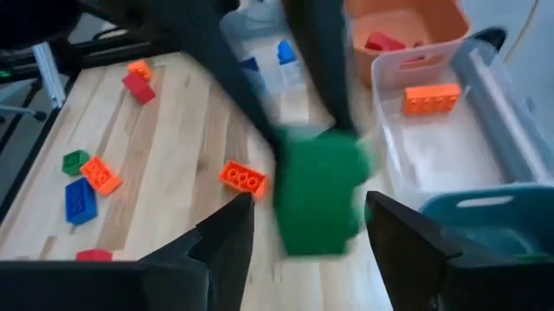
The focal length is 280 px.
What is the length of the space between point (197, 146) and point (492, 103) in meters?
0.418

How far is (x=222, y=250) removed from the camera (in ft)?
0.233

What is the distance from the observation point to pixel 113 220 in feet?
1.332

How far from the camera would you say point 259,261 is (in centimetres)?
33.9

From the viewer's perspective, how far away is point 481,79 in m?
0.371

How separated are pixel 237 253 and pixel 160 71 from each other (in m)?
0.572

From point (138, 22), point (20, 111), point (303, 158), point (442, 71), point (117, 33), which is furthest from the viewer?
point (117, 33)

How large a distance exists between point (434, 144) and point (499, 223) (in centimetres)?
12.1

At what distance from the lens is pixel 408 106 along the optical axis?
389mm

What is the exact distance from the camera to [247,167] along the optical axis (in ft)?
1.267

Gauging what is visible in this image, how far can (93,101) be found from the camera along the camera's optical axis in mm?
559

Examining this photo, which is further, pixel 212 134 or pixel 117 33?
pixel 117 33

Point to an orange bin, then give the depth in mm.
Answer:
[402,25], 495 mm

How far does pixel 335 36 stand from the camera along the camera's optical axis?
0.271 ft

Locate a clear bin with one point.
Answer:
[450,130]

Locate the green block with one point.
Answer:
(316, 190)

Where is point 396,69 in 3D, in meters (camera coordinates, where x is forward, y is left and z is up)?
(0.382, -0.158, 0.120)

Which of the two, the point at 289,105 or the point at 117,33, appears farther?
the point at 117,33

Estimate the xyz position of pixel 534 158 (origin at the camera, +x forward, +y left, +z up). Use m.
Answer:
(0.307, -0.281, -0.002)

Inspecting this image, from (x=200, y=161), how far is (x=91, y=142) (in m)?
0.229
